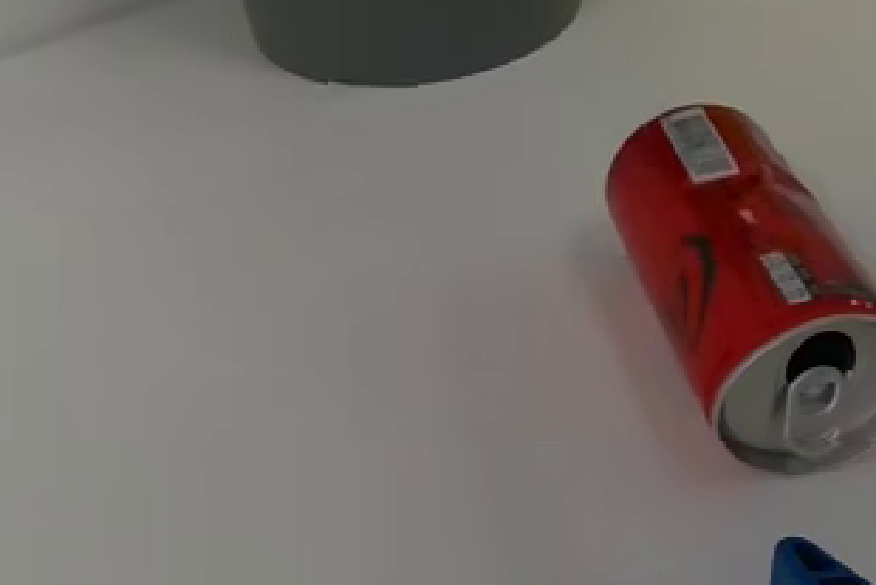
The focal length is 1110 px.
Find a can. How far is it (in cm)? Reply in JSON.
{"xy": [753, 284], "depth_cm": 27.3}
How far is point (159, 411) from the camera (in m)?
0.333
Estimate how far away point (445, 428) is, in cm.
31.1
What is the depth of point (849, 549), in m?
0.262
